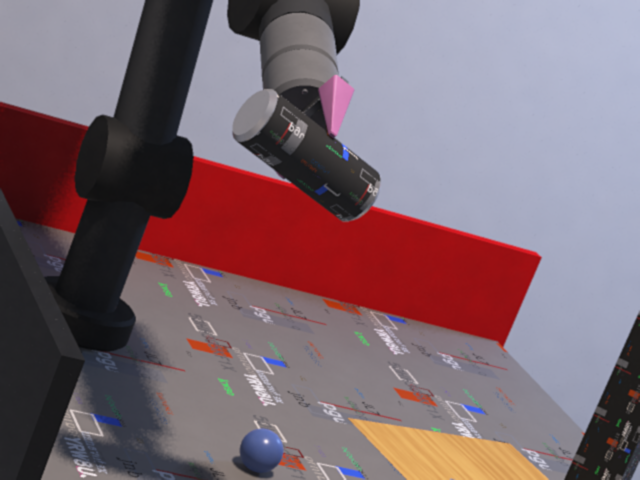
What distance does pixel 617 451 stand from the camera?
195.7 centimetres

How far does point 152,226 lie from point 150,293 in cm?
16.1

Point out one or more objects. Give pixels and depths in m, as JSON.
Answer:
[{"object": "ball", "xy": [261, 450], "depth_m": 1.875}]

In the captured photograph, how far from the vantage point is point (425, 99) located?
4.531m

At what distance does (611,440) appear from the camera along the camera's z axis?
6.421 feet

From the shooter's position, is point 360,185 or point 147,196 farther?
point 147,196

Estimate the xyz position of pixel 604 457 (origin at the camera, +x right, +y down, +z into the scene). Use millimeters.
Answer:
(287, 219, 1962)

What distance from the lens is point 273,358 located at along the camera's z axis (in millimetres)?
2239

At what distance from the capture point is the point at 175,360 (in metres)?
2.111

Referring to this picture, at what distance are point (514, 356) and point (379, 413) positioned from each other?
253.6 cm

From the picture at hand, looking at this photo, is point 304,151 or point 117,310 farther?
point 117,310

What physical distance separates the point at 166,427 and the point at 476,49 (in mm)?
2703

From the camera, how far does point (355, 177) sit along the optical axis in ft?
5.424

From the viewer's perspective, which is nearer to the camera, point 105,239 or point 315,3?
point 315,3

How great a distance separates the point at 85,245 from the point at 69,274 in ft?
0.125

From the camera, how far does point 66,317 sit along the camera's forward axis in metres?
2.026

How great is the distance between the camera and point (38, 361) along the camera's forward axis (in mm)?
1575

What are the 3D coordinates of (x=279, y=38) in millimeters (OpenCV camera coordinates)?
(-36, -181, 1744)
